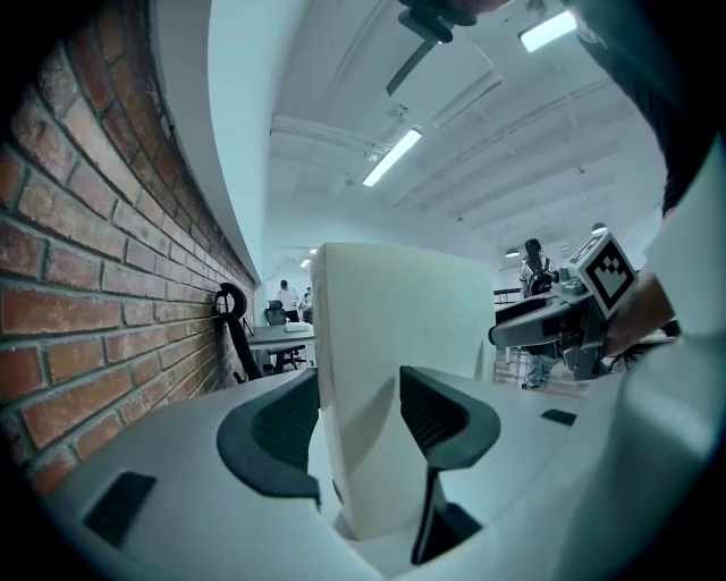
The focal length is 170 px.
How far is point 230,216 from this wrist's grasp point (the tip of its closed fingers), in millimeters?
833

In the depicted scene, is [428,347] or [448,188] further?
[448,188]

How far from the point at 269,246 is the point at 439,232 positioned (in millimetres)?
4259

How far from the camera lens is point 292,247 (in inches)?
115.74

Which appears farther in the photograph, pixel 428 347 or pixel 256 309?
pixel 256 309

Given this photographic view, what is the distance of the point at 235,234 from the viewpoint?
777 mm

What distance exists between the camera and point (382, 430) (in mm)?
103

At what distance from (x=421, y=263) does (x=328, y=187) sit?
337.4cm

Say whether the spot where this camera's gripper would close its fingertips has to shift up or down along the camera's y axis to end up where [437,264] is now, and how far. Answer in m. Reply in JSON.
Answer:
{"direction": "up", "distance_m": 0.070}

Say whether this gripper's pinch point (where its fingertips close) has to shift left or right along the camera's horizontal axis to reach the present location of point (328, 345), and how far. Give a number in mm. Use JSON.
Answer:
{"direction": "left", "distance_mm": 28}

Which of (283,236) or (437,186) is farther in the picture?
(437,186)

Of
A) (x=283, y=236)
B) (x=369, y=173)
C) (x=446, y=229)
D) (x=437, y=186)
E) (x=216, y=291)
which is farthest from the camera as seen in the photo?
(x=446, y=229)

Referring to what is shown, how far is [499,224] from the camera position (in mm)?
4159

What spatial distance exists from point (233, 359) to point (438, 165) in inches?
153.87

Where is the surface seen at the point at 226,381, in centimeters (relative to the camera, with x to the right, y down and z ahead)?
(-74.1, 52.0, 73.1)

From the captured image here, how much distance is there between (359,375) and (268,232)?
3.21 metres

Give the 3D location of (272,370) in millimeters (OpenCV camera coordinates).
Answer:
(-1443, 1357, 2465)

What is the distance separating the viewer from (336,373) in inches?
3.86

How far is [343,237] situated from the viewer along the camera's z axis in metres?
3.34

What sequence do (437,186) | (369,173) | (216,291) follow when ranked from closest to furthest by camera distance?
(216,291)
(369,173)
(437,186)

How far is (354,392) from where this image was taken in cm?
10.1

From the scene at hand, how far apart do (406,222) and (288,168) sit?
2.86 m

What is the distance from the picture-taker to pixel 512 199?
3.20 meters

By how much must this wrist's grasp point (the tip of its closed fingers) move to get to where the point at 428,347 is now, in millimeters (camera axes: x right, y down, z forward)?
(39, -11, 3)

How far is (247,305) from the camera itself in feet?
6.09

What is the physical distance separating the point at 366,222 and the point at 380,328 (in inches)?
146.41

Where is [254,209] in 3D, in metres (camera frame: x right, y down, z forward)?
(-0.893, -0.654, 1.235)
